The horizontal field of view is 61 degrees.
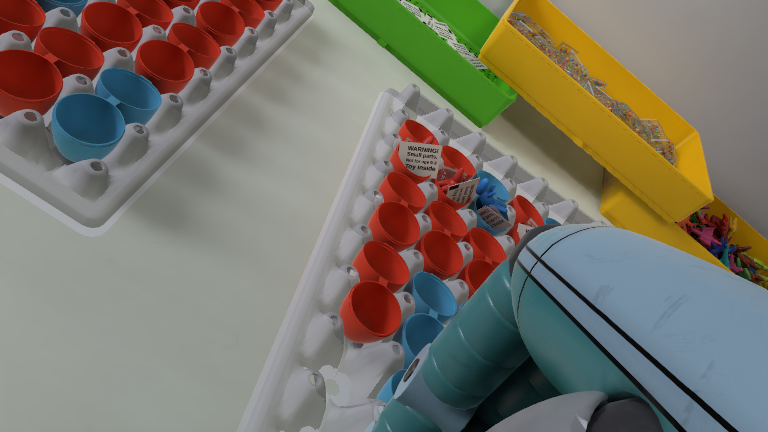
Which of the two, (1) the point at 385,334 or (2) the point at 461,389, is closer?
(2) the point at 461,389

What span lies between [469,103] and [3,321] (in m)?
0.419

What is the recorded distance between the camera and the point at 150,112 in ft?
1.046

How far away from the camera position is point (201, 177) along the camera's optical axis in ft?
1.137

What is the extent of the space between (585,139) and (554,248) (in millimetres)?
474

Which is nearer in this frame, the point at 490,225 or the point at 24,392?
the point at 24,392

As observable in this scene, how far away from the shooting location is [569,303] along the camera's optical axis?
4.32 inches

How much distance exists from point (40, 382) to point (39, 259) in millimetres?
54

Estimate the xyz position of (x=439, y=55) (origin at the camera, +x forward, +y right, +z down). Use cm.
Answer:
(55.8, 4.8, -13.8)

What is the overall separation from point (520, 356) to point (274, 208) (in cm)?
23.1

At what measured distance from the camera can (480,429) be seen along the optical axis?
17.6 cm

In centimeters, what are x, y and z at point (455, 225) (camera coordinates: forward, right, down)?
(42.6, 4.7, 0.6)

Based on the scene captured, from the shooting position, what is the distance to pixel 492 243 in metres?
0.434

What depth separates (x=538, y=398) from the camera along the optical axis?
167 millimetres

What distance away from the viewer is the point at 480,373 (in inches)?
6.32

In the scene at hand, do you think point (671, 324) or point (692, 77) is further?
point (692, 77)

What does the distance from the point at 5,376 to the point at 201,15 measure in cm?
25.8

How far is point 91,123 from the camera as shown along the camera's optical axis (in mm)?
309

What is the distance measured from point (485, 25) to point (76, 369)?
556mm

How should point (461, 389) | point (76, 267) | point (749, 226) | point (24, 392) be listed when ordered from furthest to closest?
point (749, 226)
point (76, 267)
point (24, 392)
point (461, 389)

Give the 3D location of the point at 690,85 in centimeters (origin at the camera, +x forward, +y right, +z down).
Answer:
(71.4, 33.7, -14.4)

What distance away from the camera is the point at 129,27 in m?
0.357

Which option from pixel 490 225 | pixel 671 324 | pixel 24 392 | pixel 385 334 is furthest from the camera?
pixel 490 225
